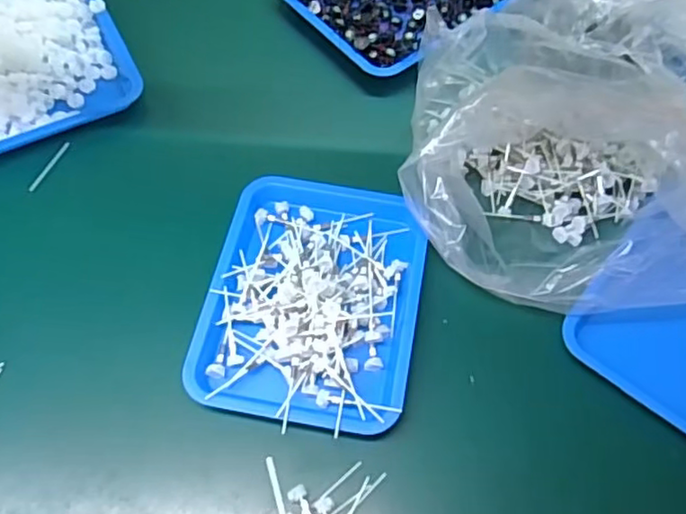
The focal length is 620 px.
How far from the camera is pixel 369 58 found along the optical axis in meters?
0.857

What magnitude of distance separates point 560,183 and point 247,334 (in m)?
0.418

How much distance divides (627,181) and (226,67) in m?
0.563

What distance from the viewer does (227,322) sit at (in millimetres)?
683

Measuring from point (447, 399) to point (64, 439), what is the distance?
392 millimetres

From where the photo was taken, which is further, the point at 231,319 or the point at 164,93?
the point at 164,93

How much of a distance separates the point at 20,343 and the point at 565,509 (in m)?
0.595

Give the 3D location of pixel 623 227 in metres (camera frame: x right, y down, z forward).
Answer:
(0.336, -0.035, 0.736)

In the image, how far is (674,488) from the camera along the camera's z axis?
0.608m

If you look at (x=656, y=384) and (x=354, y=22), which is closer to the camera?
(x=656, y=384)

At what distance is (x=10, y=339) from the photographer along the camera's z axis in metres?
0.688

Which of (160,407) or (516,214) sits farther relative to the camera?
(516,214)

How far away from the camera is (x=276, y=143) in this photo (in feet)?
2.880

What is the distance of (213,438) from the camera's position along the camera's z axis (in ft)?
2.096

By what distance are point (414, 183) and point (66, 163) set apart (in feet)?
1.513

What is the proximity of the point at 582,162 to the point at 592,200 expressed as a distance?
0.049 meters

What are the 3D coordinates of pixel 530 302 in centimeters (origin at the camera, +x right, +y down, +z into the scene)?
(20.7, 5.0, 68.4)

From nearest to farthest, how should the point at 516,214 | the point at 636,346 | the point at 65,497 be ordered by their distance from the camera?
the point at 65,497 < the point at 636,346 < the point at 516,214

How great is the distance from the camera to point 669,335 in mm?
709

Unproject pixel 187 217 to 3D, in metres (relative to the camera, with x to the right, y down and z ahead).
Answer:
(-0.200, -0.050, 0.808)

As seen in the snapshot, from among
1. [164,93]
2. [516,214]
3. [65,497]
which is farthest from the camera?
[164,93]

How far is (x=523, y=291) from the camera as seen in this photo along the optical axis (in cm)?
68.7

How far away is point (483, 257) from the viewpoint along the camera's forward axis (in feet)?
2.267
